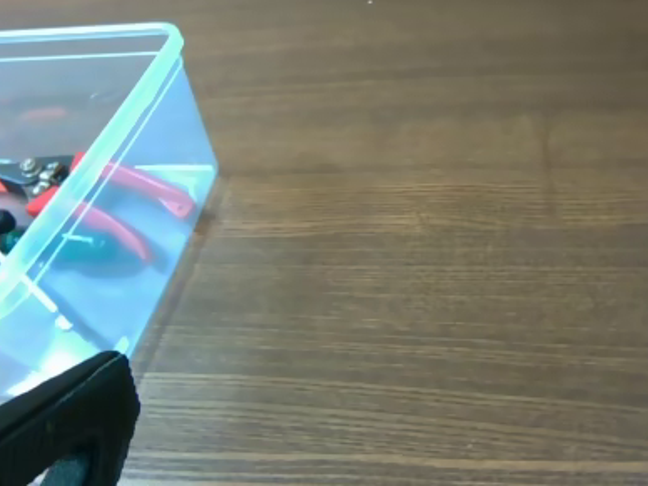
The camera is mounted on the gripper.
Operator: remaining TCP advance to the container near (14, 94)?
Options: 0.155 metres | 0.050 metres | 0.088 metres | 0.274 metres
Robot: 0.274 metres
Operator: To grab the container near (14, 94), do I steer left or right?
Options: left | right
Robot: left
